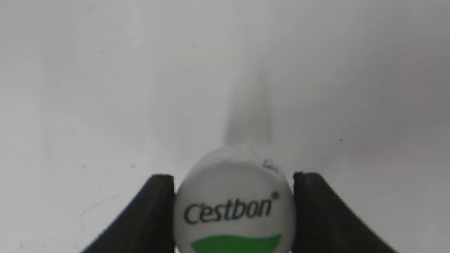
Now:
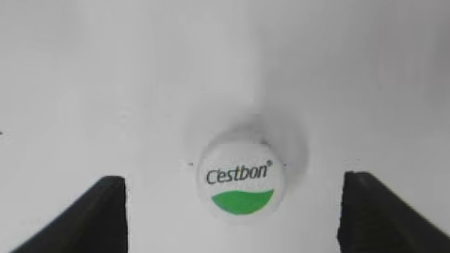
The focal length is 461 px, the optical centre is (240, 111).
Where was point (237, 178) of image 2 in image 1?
[229, 216]
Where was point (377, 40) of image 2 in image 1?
[391, 63]
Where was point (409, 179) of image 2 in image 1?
[425, 219]
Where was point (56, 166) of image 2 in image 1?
[22, 199]
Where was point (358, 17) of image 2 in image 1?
[370, 36]
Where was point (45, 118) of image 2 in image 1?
[11, 143]
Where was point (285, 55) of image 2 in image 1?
[287, 77]
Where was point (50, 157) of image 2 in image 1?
[16, 188]
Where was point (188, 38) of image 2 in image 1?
[176, 56]
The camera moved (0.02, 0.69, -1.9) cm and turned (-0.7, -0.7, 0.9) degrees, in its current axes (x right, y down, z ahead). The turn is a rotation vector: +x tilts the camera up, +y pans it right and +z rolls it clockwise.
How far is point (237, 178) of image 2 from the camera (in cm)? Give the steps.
Match in image 1: (229, 216)
Lens distortion: small
With the camera's turn undone = (229, 216) rotated by (0.7, 0.7, -0.9) degrees = (236, 210)
Disparity in y = 210 − 178 = 32 px
Pixels from centre = 210 − 111 = 99 px
Depth = (focal length × move down − pixels from centre × move ahead) ÷ disparity = (461 × 0.69 − 99 × (-1.9)) ÷ 32 = (318.09 − (-188.1)) ÷ 32 = 506.19 ÷ 32 = 15.8 cm
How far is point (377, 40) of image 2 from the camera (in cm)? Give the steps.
Match in image 1: (391, 63)
Lens distortion: small
With the camera's turn undone = (391, 63) rotated by (0.7, 0.7, -0.9) degrees = (397, 55)
Disparity in x = 397 − 377 = 20 px
Pixels from centre = 397 − 240 = 157 px
Depth = (focal length × move right − pixels from centre × move ahead) ÷ disparity = (461 × 0.02 − 157 × (-1.9)) ÷ 20 = (9.22 − (-298.3)) ÷ 20 = 307.52 ÷ 20 = 15.4 cm
